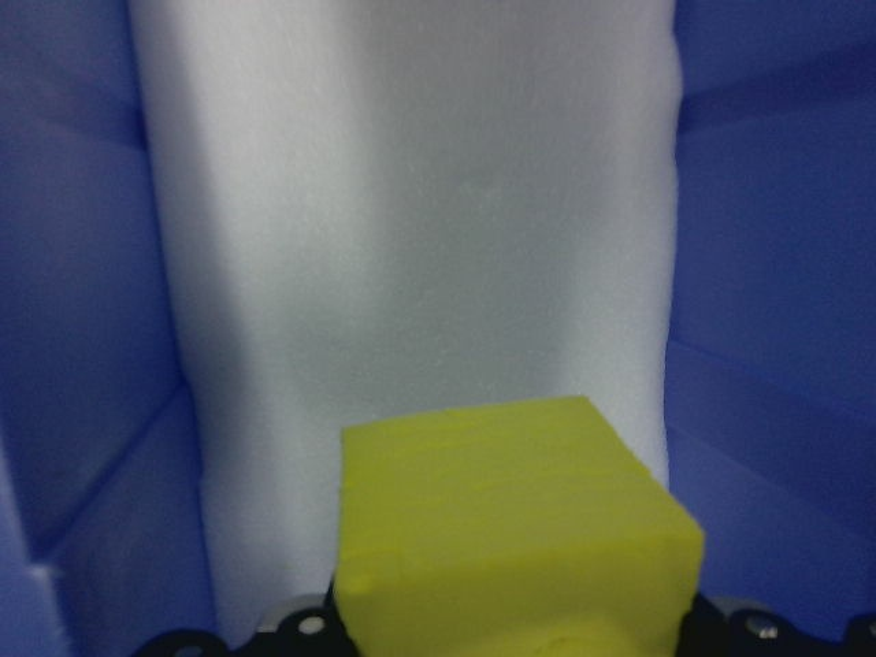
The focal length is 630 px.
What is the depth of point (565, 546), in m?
0.109
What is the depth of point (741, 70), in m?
0.187
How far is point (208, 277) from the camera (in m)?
0.205
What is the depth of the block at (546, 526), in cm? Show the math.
Real size: about 6.5 cm
Endpoints: (340, 526), (698, 526)
Size in pixels = 698 - 340 = 358 px
Distance from the camera = focal length * real size / size in pixels = 630 * 6.5 / 358 = 11.4 cm
